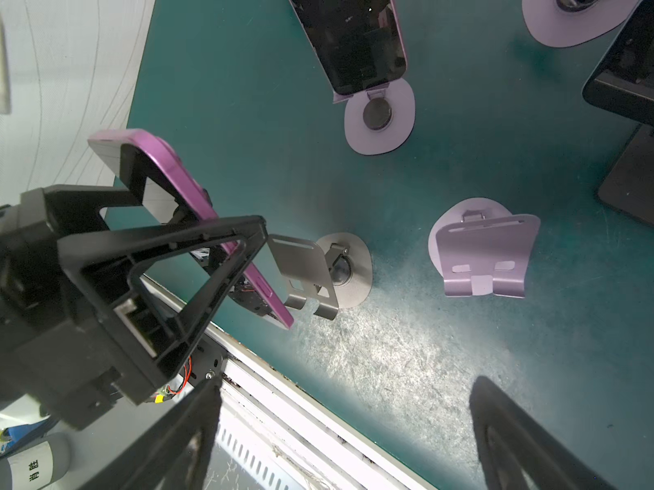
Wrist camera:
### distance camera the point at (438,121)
27.5 cm

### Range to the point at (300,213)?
35.2 cm

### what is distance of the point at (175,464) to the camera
8.0 cm

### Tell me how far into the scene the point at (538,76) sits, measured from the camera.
23.3 cm

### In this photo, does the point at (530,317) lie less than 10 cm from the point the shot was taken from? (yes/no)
no

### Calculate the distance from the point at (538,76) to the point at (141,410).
68.5 cm

